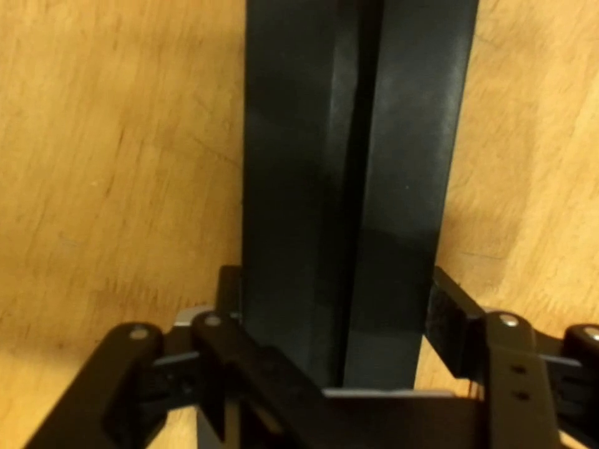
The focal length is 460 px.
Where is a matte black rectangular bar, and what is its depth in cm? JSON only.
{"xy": [428, 25], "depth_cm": 12.4}
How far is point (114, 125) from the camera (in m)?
0.162
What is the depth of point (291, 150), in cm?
14.0
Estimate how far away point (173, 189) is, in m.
0.168
